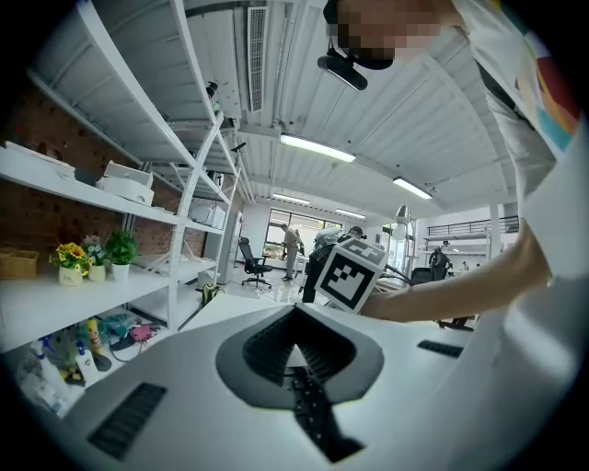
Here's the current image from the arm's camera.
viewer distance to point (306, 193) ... 404 centimetres
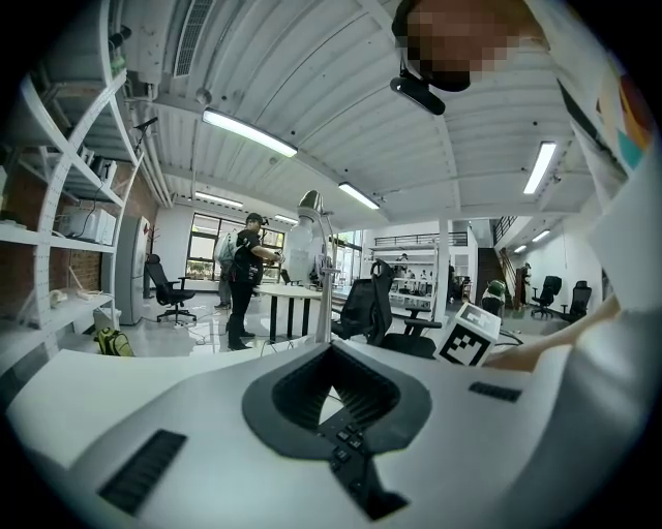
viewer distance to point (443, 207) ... 339 centimetres
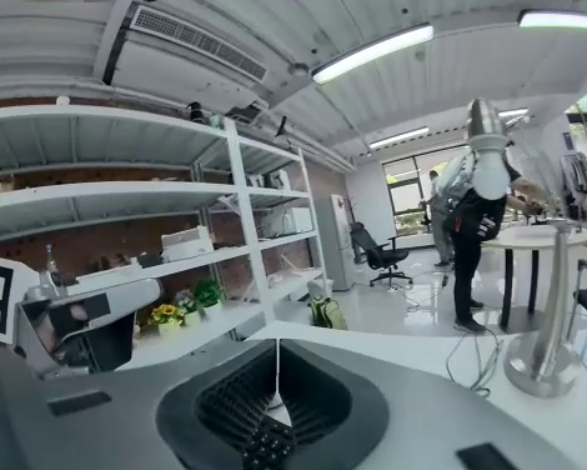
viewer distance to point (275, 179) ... 172 centimetres
